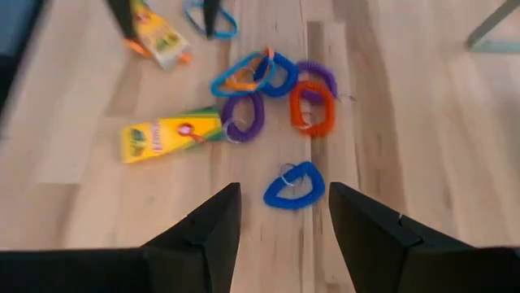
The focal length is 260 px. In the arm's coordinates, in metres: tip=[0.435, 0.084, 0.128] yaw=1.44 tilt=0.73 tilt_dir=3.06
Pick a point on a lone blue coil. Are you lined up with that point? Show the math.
Lone blue coil: pixel (294, 186)
Spot straight below the gripper: (284, 221)
Gap right in the image ≈ 0.011 m
Gap up in the image ≈ 0.032 m
Image right, in the arm's axes = (cos(yaw), sin(yaw)) = (cos(1.44), sin(1.44)) = (0.130, 0.991)
Image up, in the arm's axes = (-sin(yaw), cos(yaw)) = (-0.991, 0.130)
Move = gap right · image right + gap up · image up = 0.011 · (0.130, 0.991) + 0.032 · (-0.991, 0.130) = (-0.030, 0.015) m
Goal = tip + move = (0.435, 0.084) + (-0.030, 0.015) = (0.405, 0.099) m
Distance to move = √((-0.030)² + 0.015²) = 0.034 m
Lined up (within 0.02 m)? 0.034 ≥ 0.02, so no
